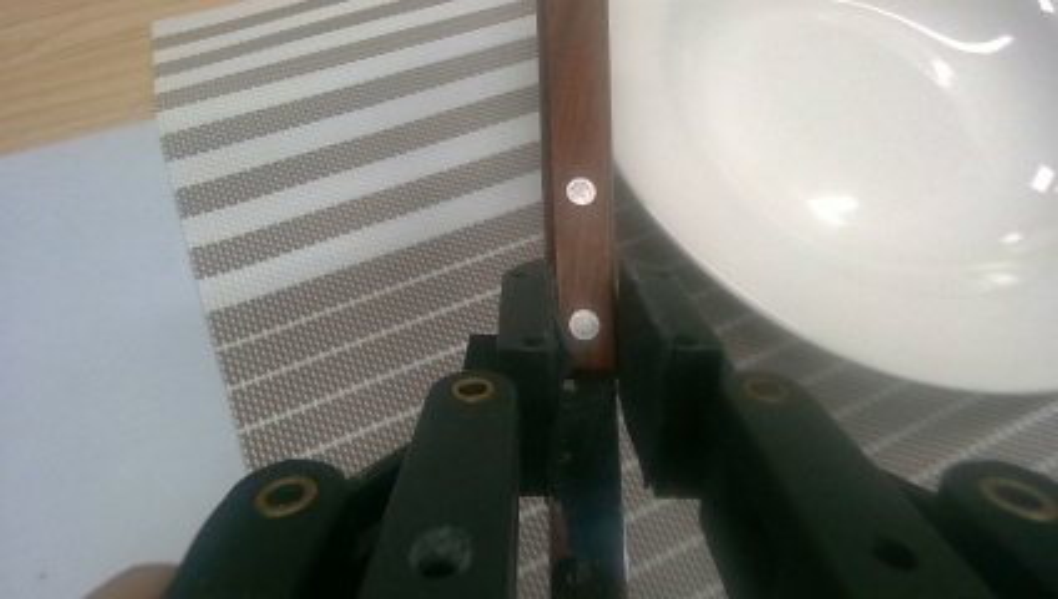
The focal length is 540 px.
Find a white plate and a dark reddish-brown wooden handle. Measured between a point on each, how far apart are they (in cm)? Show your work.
White plate: at (834, 128), depth ≈ 19.7 cm
Dark reddish-brown wooden handle: at (590, 243), depth ≈ 10.1 cm
Offset in the image plane ≈ 11.3 cm
Depth offset = 19.7 − 10.1 = 9.6 cm
Straight-line distance = √(offset in the image plane² + depth offset²) = √(11.3² + 9.6²) = 14.8 cm
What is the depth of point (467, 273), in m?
0.174
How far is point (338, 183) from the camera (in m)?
0.181
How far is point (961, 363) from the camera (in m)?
0.141
